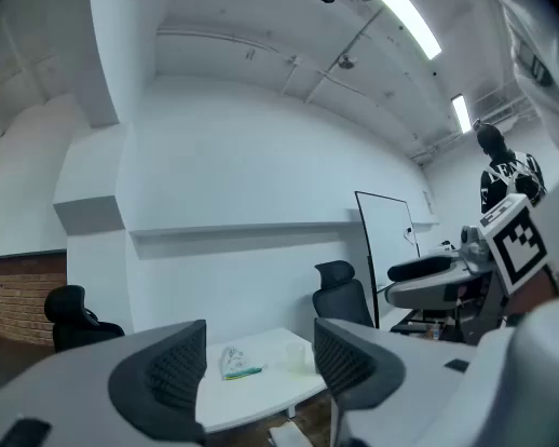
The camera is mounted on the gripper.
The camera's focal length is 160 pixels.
**Roughly how far is the spot at 229,273 from the pouch at pixel 236,362 in the actual scene?**
54.8 cm

**Camera-to-pouch at pixel 236,362 range?**
52.6 cm

**Camera-to-spot at 398,168 range?**
254.7 cm

**Give me the direct distance from the spot at 141,302 to the spot at 200,365.**
101.6 cm

**camera to the spot at 337,123 distance pls**
193.5 cm

**I want the one farther from the camera, the spot at 229,273 or the spot at 358,198.**
the spot at 358,198

**What depth does the camera see the spot at 200,365 at?**
6.4 cm

**Measure how far the spot at 262,216 and the spot at 358,198 are from each other.**
86.4 cm

